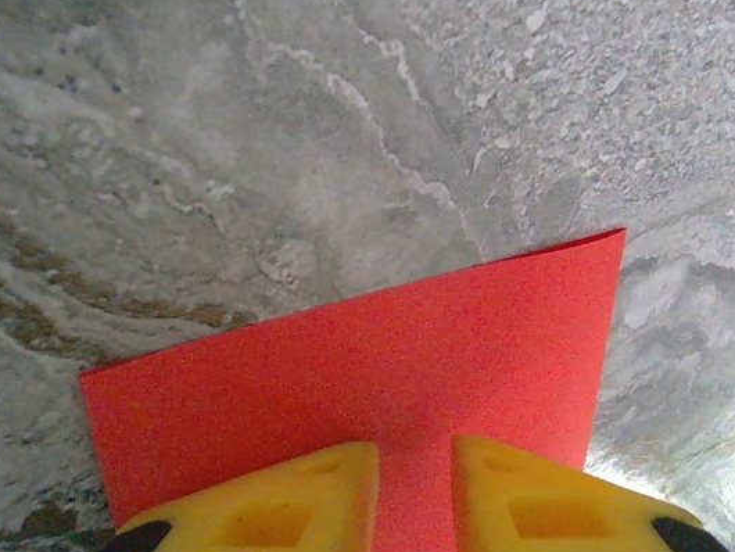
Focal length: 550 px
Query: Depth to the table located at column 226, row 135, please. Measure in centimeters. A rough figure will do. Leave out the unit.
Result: 6
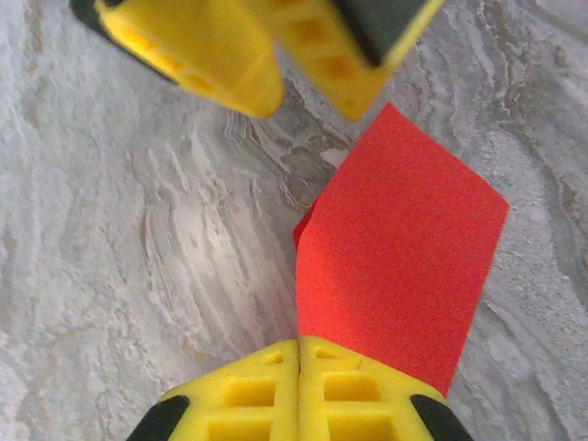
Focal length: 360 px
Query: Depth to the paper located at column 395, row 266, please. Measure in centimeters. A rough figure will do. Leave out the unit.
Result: 17
